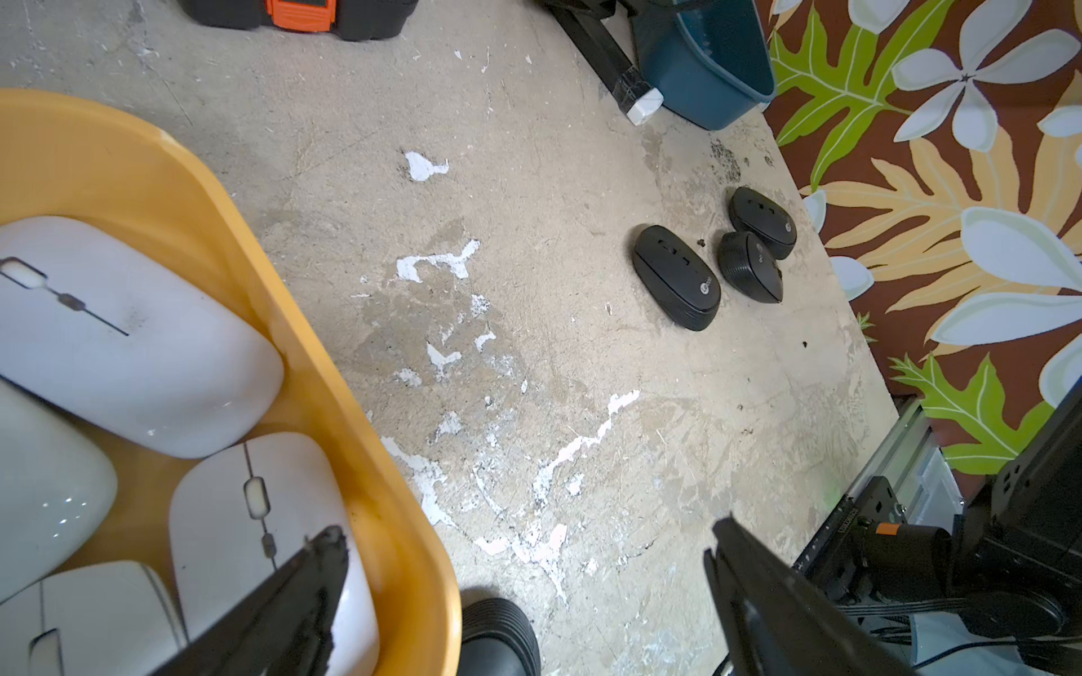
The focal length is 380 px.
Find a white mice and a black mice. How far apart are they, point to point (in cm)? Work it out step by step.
White mice: pixel (135, 339), depth: about 14.4 cm
Black mice: pixel (675, 279), depth: about 31.9 cm
Offset across the image: about 27.3 cm
Depth offset = 31.9 - 14.4 = 17.5 cm
Distance = sqrt(offset across the image^2 + depth offset^2) = sqrt(27.3^2 + 17.5^2) = 32.4 cm
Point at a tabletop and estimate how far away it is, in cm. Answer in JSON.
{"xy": [527, 362], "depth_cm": 25.8}
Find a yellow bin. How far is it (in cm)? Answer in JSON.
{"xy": [317, 352], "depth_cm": 14.0}
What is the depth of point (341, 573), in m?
0.09
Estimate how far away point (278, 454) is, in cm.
16.3
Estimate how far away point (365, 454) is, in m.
0.14
